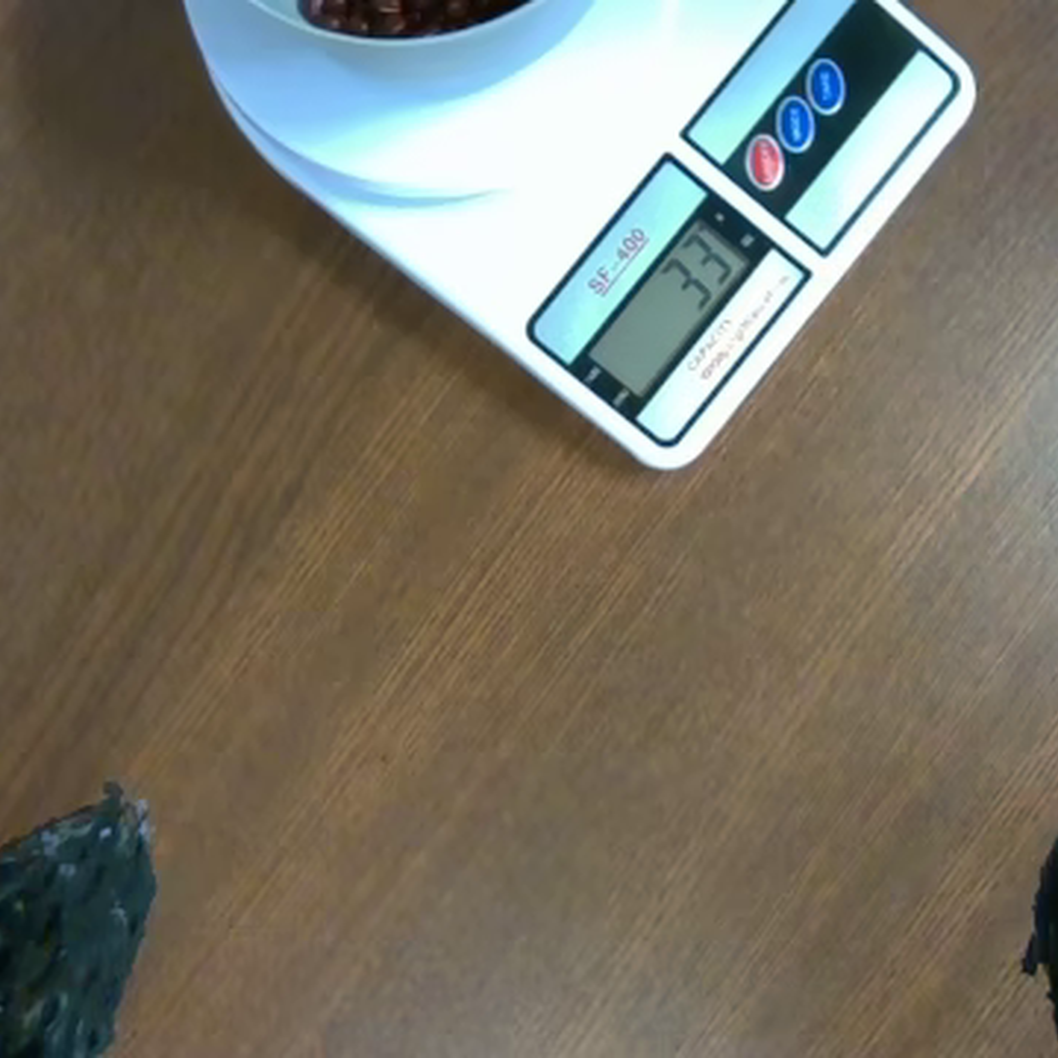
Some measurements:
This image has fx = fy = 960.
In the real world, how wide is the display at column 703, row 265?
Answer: Approx. 2.1 centimetres
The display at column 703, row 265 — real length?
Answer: Approx. 5.1 centimetres
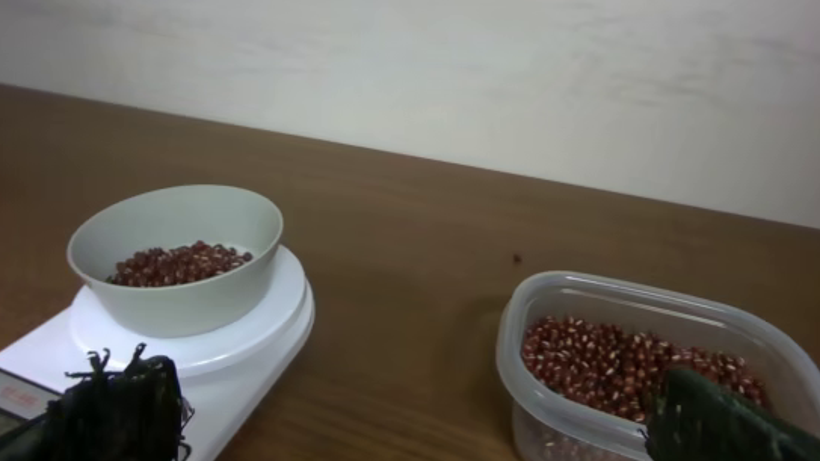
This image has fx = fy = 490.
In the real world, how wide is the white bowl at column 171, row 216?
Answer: Approx. 10.8 centimetres
